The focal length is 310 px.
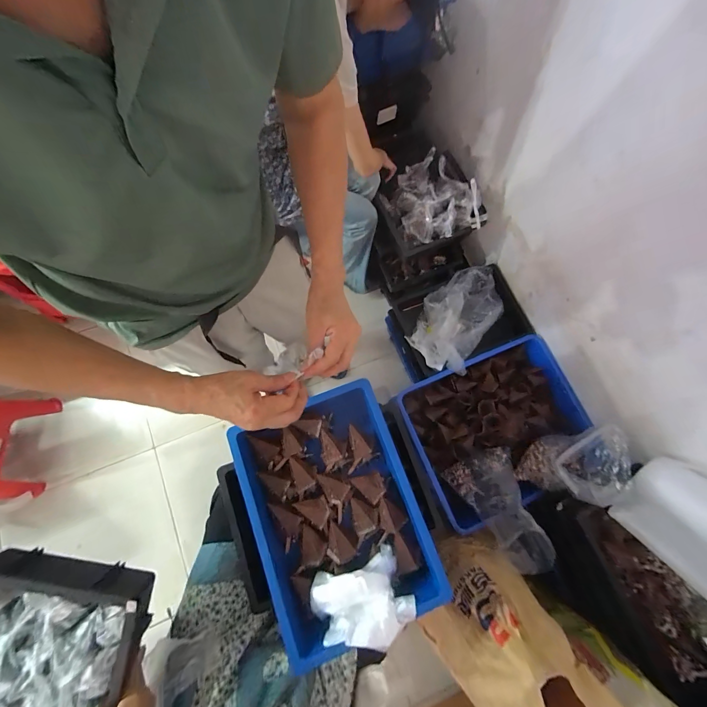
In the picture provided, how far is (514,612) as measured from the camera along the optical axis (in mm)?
646

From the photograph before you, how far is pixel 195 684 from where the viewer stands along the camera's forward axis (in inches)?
22.22

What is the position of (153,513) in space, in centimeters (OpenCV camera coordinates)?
(-75.1, 60.1, 114.7)

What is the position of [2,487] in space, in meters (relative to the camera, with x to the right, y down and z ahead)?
(-1.204, 0.458, 1.045)

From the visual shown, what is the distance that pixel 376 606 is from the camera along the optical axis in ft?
1.87

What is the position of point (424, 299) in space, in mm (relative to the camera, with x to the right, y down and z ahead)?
(268, -203, 1154)

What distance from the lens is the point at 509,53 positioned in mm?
791

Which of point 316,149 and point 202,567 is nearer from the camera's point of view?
point 316,149

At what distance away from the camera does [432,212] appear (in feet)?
3.25

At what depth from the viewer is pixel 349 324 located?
0.41 metres

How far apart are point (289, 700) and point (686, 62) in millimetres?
1337

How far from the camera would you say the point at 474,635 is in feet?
2.23

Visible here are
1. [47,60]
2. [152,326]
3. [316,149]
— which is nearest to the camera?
[47,60]

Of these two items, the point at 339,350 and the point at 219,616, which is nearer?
the point at 339,350

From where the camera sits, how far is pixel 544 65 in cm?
73.8

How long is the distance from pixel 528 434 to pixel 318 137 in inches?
42.43

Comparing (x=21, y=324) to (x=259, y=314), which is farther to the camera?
(x=259, y=314)

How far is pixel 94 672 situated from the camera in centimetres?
50.2

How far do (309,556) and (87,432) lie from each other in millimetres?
1150

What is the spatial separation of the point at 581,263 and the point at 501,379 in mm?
434

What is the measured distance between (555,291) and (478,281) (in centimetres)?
23.8

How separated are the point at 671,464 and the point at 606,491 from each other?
0.731 ft

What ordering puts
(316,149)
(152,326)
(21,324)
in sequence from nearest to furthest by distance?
1. (21,324)
2. (316,149)
3. (152,326)
